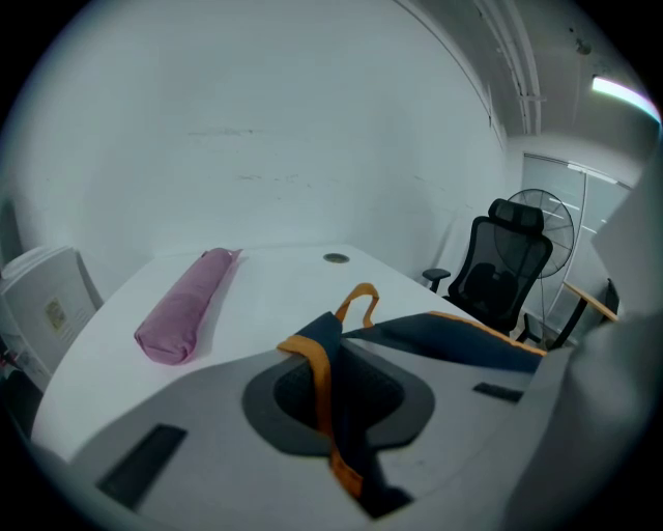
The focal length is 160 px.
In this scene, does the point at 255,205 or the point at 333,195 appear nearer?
the point at 255,205

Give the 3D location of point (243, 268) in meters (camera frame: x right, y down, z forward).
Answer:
(-0.177, 0.004, 0.287)

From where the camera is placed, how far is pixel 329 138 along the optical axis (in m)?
0.370

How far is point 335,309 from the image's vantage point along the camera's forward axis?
211 millimetres

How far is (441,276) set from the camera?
734 millimetres

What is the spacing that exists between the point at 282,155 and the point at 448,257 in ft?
4.110

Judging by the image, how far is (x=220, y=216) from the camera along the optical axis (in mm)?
327

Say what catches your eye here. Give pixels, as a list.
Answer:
- orange strap (323, 380)

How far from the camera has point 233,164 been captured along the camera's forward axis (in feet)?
0.967

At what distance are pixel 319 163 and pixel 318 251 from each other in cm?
25.0

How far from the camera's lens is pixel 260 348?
136 mm

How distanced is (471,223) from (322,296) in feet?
5.174

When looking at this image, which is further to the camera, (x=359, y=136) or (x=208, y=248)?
(x=359, y=136)

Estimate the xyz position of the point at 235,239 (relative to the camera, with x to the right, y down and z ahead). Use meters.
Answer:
(-0.254, -0.071, 0.368)

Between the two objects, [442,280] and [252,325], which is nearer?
[252,325]

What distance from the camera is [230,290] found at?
21.4 centimetres

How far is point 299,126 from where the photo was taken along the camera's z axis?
32.1 centimetres

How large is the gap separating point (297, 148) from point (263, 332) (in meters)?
0.426
